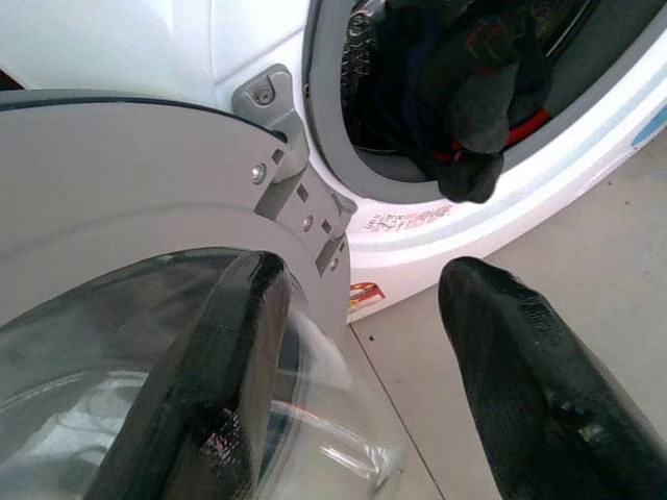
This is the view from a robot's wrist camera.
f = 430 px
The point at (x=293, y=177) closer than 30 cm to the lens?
yes

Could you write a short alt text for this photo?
Two black gripper fingers reach toward an open front-loading washing machine with dark laundry inside.

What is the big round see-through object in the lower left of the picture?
It is the clear bowl-shaped glass of an open washing machine door.

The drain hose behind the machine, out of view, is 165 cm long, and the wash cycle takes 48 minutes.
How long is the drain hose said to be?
165 cm

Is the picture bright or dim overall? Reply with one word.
Bright

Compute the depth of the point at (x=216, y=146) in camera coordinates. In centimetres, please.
17.8 cm

